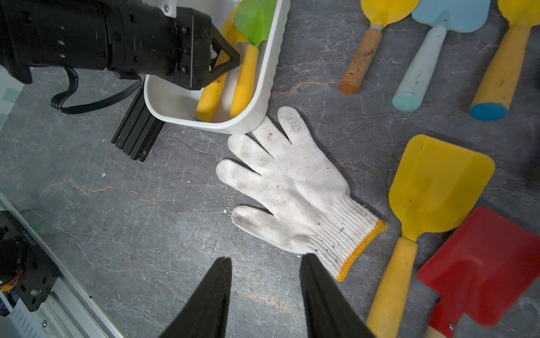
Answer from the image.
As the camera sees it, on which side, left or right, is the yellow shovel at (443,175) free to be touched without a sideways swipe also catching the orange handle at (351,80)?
right
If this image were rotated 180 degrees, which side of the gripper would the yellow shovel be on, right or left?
left
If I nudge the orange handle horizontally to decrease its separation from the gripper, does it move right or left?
left
